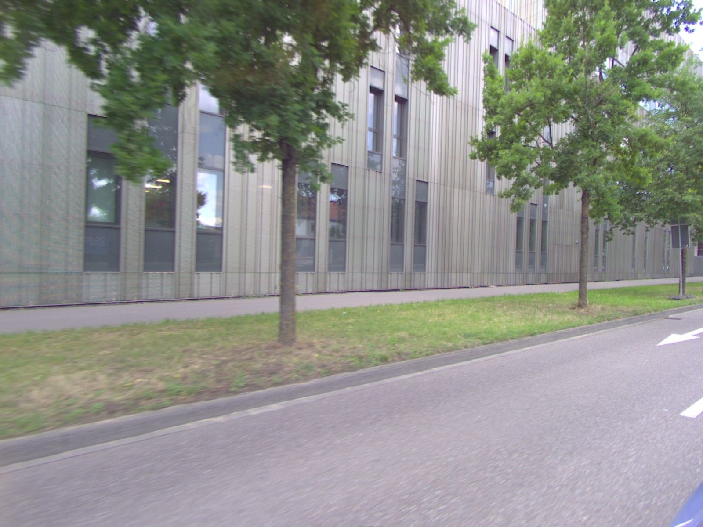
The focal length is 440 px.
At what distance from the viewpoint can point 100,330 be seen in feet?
25.2

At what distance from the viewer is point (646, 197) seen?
20339 mm

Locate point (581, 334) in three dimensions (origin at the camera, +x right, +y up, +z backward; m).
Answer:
(4.83, -1.45, -8.96)

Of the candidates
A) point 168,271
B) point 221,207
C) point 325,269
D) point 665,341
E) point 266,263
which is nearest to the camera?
point 665,341

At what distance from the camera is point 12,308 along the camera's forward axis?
9990mm

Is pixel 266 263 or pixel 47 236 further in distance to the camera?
pixel 266 263

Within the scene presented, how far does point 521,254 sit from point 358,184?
11.4m

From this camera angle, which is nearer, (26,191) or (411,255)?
(26,191)

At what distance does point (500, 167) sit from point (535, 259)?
1357cm

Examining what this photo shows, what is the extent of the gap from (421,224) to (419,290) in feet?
9.54

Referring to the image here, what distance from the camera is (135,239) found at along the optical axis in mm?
11442

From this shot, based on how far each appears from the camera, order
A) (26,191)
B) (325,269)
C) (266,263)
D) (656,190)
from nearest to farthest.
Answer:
(26,191)
(266,263)
(325,269)
(656,190)

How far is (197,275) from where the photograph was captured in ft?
40.8

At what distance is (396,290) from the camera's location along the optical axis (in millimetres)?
17025

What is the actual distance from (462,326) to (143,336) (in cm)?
579

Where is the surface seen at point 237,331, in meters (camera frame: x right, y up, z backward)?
(-2.01, -1.16, -7.83)

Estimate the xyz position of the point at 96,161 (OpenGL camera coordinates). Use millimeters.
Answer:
(-6294, 2437, -11104)

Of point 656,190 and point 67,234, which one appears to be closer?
point 67,234

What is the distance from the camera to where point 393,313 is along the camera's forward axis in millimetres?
10620

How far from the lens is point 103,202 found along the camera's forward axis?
36.7ft

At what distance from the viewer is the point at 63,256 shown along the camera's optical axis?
1050 centimetres

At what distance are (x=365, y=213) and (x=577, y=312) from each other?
782 cm

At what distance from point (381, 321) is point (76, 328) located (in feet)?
18.5
